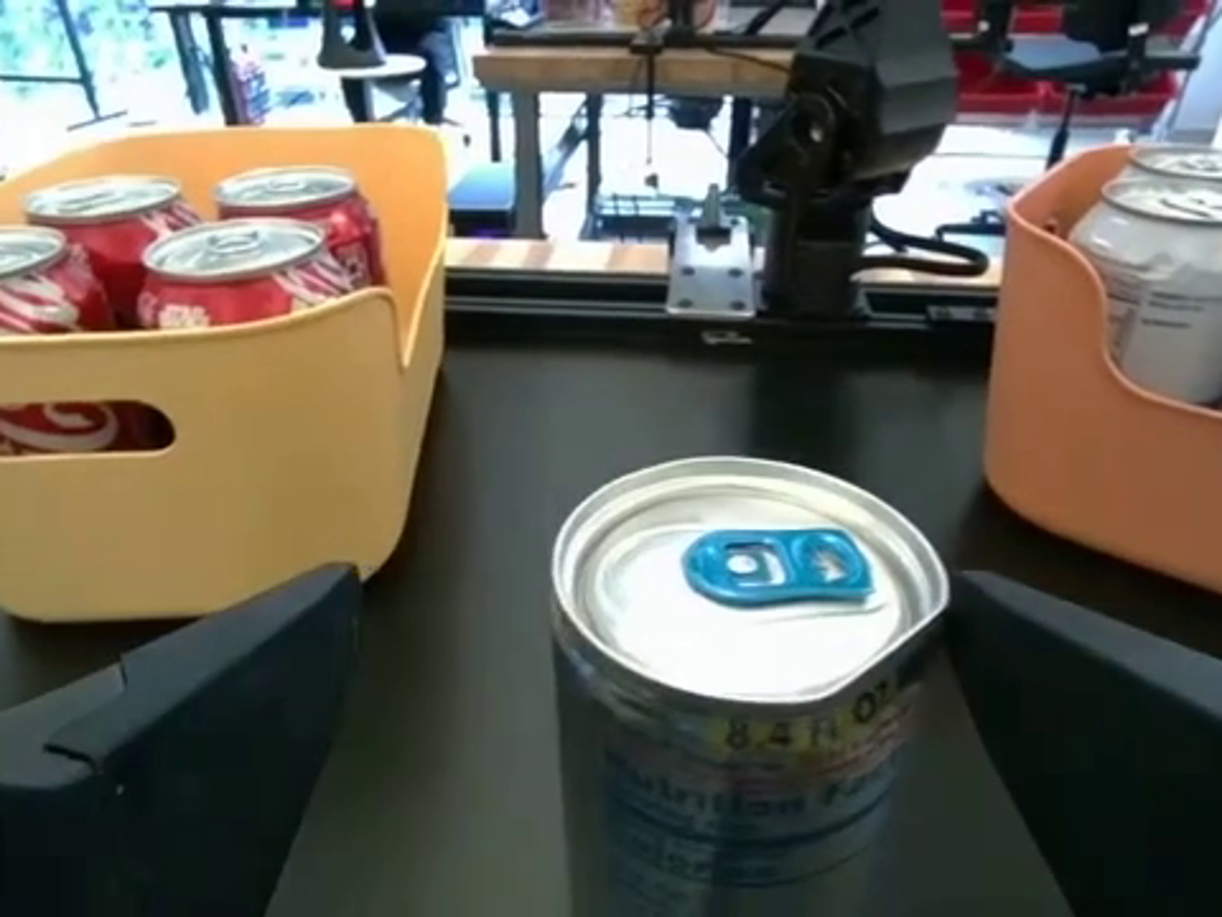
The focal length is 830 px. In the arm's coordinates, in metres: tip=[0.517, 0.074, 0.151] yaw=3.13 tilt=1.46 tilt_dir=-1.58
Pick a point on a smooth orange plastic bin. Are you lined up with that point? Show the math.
Smooth orange plastic bin: at (113, 536)
Spot straight below the gripper: (659, 610)
Offset right in the picture: about -0.164 m
Offset up in the picture: about 0.133 m
Picture right, in the arm's axes = (cos(yaw), sin(yaw)) = (cos(3.13), sin(3.13)) = (-1.000, 0.012)
Picture up, in the arm's axes = (-sin(yaw), cos(yaw)) = (-0.012, -1.000)
Move = offset right * picture right + offset up * picture up = -0.164 * (-1.000, 0.012) + 0.133 * (-0.012, -1.000) = (0.162, -0.135) m
Target = tip + move = (0.517, 0.074) + (0.162, -0.135) = (0.679, -0.061) m
Length of the move = sqrt(0.162^2 + (-0.135)^2) = 0.211 m
Lined up (within 0.02 m)? 0.211 >= 0.02, so no
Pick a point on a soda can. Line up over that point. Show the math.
Soda can: at (301, 192)
Spot straight below the gripper: (659, 610)
Offset right in the picture: about -0.119 m
Offset up in the picture: about 0.241 m
Picture right, in the arm's axes = (cos(yaw), sin(yaw)) = (cos(3.13), sin(3.13)) = (-1.000, 0.012)
Picture up, in the arm's axes = (-sin(yaw), cos(yaw)) = (-0.012, -1.000)
Move = offset right * picture right + offset up * picture up = -0.119 * (-1.000, 0.012) + 0.241 * (-0.012, -1.000) = (0.116, -0.242) m
Target = tip + move = (0.517, 0.074) + (0.116, -0.242) = (0.633, -0.168) m
Length of the move = sqrt(0.116^2 + (-0.242)^2) = 0.268 m
Already lined up (within 0.02 m)? 0.268 >= 0.02, so no
